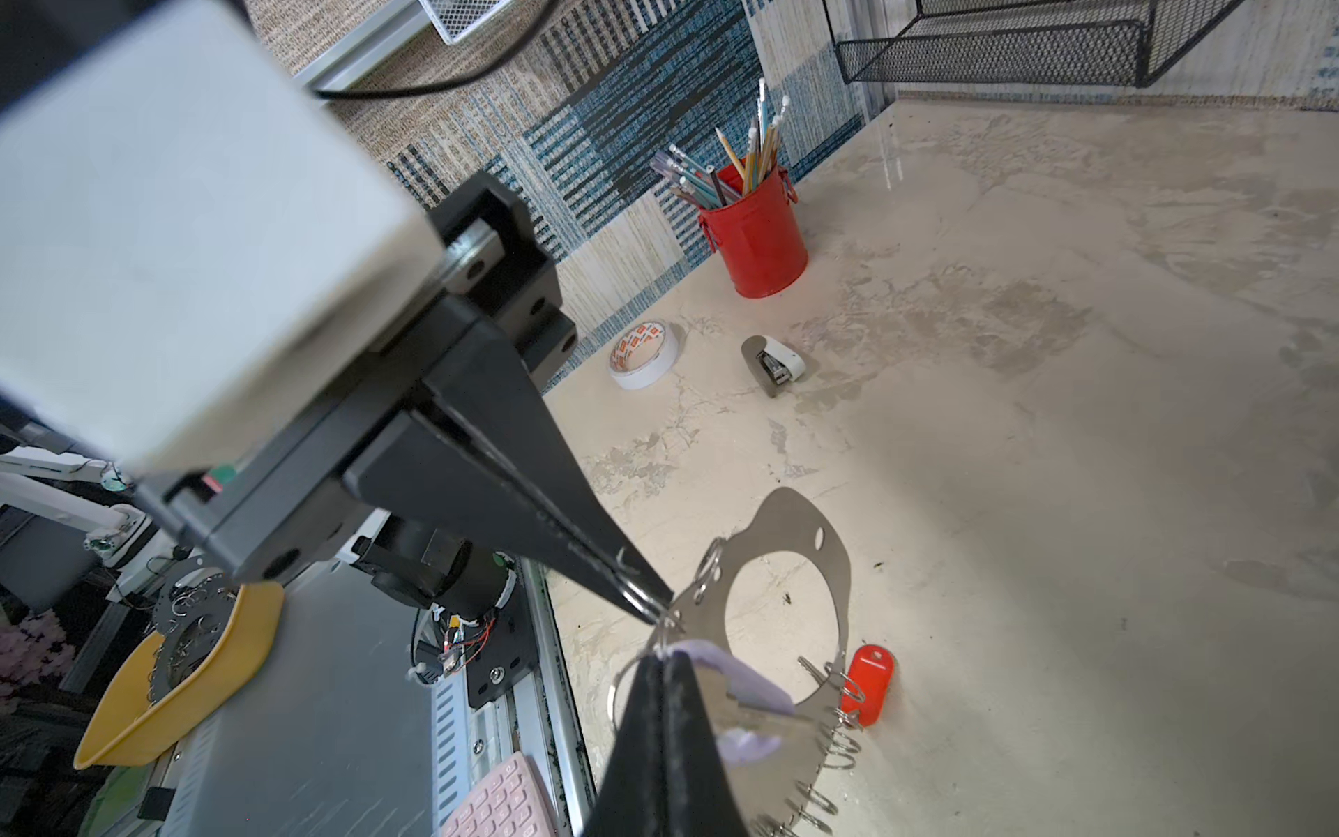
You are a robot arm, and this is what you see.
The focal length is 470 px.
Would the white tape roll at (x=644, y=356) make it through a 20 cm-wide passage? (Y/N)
Y
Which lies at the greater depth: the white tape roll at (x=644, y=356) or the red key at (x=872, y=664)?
the white tape roll
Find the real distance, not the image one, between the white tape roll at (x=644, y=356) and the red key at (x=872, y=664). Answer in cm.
Best guess: 38.7 cm.
